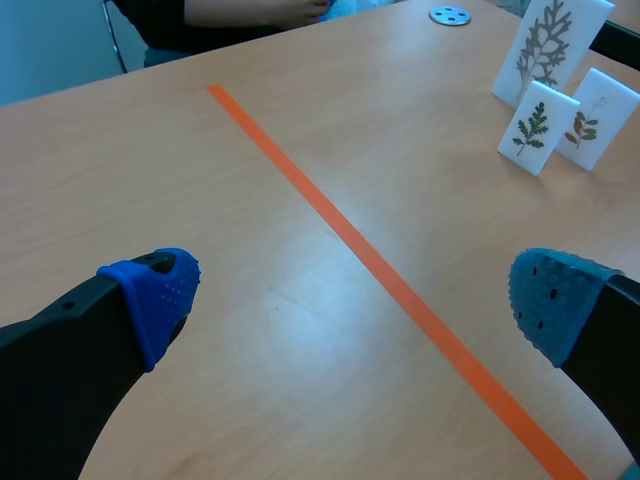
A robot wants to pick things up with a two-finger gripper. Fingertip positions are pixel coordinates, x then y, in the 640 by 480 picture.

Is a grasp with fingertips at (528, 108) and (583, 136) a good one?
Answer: No

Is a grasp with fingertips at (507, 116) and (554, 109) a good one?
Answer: Yes

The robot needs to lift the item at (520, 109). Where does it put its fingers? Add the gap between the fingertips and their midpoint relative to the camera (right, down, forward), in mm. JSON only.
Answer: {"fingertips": [[507, 102], [579, 132]], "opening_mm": 78, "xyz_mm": [229, -137, 409]}

